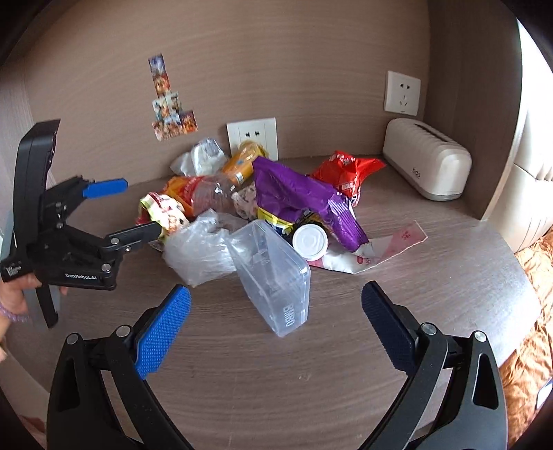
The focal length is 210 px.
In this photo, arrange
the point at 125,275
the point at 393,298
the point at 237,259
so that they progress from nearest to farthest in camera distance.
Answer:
1. the point at 237,259
2. the point at 393,298
3. the point at 125,275

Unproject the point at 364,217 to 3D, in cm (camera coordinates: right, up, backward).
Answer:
(11.5, 1.4, -26.0)

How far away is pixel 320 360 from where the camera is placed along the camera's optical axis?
14.2 centimetres

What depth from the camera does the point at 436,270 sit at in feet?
0.618

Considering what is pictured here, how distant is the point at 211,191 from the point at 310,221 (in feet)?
0.447

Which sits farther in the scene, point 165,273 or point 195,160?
point 195,160

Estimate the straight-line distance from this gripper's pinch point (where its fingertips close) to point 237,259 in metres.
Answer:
0.031

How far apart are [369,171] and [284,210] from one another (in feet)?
0.487

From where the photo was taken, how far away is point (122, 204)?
333 mm

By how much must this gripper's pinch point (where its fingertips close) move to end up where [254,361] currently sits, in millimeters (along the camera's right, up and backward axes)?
(-19, -70, -15)

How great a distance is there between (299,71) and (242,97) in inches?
4.13

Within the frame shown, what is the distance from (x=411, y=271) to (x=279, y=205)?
159mm

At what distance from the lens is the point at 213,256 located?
0.192 metres

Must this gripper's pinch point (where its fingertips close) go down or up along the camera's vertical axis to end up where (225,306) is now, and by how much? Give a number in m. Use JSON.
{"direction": "down", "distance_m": 0.036}

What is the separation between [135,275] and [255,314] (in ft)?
0.515

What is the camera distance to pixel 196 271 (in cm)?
19.0

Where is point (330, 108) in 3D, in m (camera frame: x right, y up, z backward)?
(0.097, 0.212, -0.327)

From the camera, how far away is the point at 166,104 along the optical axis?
288 mm

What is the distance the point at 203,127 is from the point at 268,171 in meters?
0.230

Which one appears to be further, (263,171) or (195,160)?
(195,160)

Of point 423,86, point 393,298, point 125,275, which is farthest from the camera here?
point 423,86

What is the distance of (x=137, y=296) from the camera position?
0.190m

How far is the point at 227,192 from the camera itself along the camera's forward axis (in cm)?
26.3

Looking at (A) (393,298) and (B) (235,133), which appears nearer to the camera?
(A) (393,298)

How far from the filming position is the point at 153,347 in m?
0.066

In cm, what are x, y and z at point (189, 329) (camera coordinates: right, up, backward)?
(-7.8, -9.2, -16.6)

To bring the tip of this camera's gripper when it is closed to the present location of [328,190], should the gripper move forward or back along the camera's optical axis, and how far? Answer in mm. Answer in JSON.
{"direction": "forward", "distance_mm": 43}
